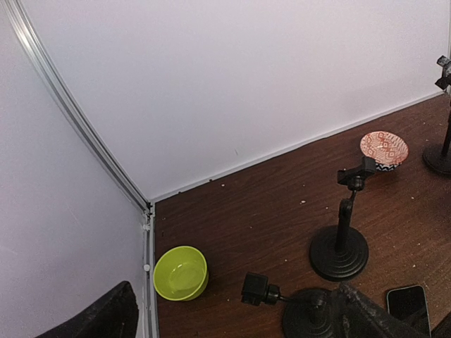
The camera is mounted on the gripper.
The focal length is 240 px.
From fingertips to the stand seen at (339, 248), what's the distance? Reply in plain English.
Answer:
The gap from the gripper tips to the stand seen at (339, 248) is around 33.8 centimetres.
what in-plane offset gets the end effector aligned with the phone in the wrist cam view
Reply in plain English.
Answer:
Depth aside, aligning with the phone needs a move of 28.3 centimetres right and 21.5 centimetres down.
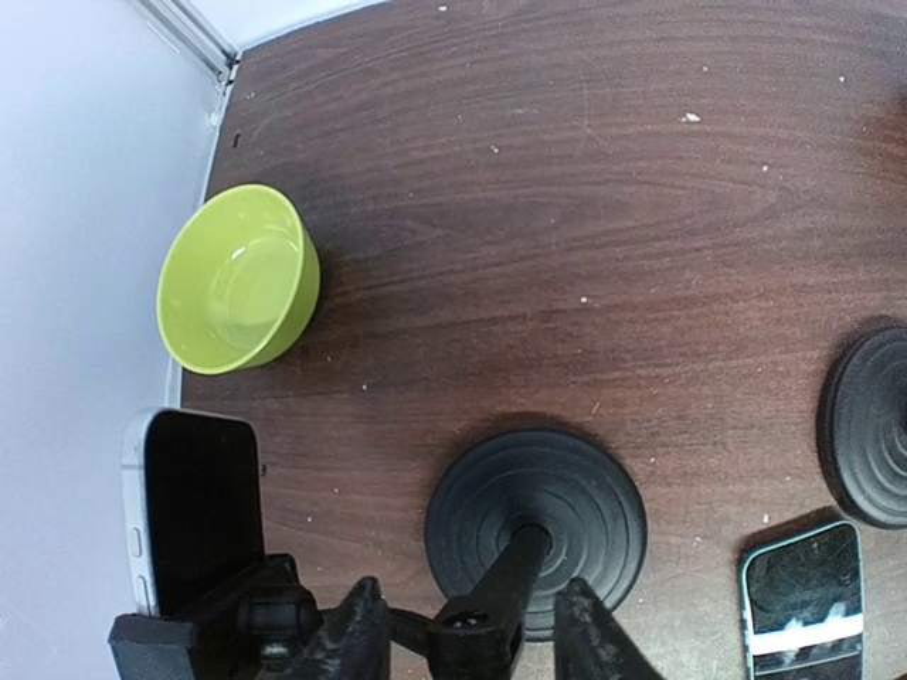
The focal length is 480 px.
From fingertips to the dark phone seen at (804, 580), what's the distance? Reply in plain English.
Answer:
The gap from the gripper tips to the dark phone seen at (804, 580) is around 20.6 centimetres.
